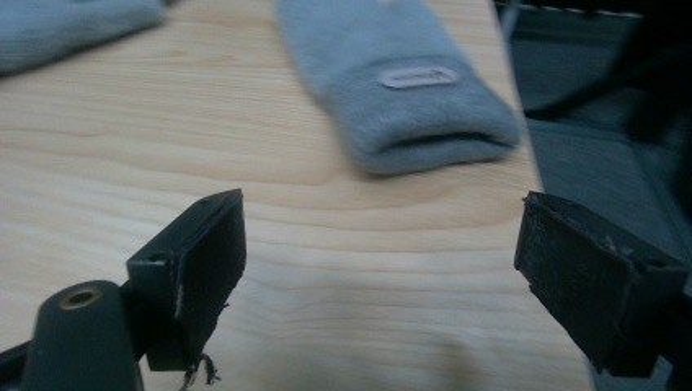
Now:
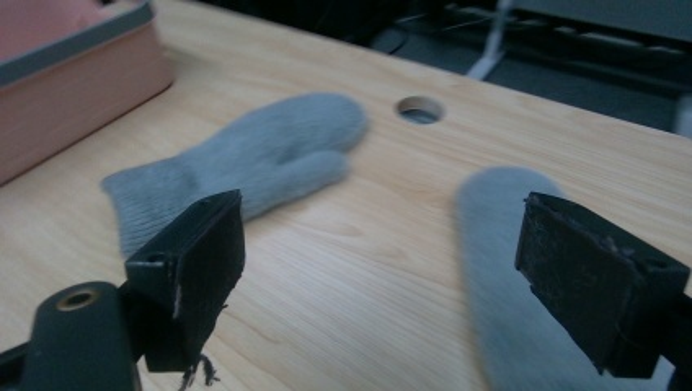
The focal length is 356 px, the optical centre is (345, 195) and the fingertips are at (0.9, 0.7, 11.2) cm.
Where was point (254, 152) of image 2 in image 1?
out of view
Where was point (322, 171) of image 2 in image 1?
[129, 6]
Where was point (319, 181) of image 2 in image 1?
[128, 18]
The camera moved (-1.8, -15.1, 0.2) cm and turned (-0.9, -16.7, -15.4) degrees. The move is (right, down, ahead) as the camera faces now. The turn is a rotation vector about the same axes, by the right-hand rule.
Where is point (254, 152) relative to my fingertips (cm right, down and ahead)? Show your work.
Same point in image 1: out of view, so can't triangulate
Depth by eye ≈ 29.0 cm
Right of the camera = (x − centre x) × depth ÷ focal length = (254 − 345) × 29.0 ÷ 356 = -7.4 cm
Down from the camera = (y − centre y) × depth ÷ focal length = (152 − 195) × 29.0 ÷ 356 = -3.5 cm
Offset = (right, down, depth) − fingertips = (-7.4, -3.5, 29.0) − (0.9, 0.7, 11.2) = (-8.3, -4.2, 17.8) cm
Would closing now pinch that exact spot? no
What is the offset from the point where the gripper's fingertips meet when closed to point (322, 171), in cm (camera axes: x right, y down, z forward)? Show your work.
Same point in image 1: (129, 6)
Lens distortion: small
Without the rotation = (129, 6) rotated by (0.9, 16.7, 15.4) degrees = (301, -15)
Shift in y = -15 − 171 = -186 px
Pixels from centre = -15 − 195 = -210 px
Depth = (focal length × move down − pixels from centre × move ahead) ÷ shift = (356 × (-15.1) − (-210) × 0.2) ÷ (-186) = (-5375.6 − (-42)) ÷ (-186) = -5333.6 ÷ (-186) = 28.7 cm
Right of the camera = (x − centre x) × depth ÷ focal length = (322 − 345) × 28.7 ÷ 356 = -1.9 cm
Down from the camera = (y − centre y) × depth ÷ focal length = (171 − 195) × 28.7 ÷ 356 = -1.9 cm
Offset = (right, down, depth) − fingertips = (-1.9, -1.9, 28.7) − (0.9, 0.7, 11.2) = (-2.8, -2.6, 17.5) cm
Would closing now pinch that exact spot? no
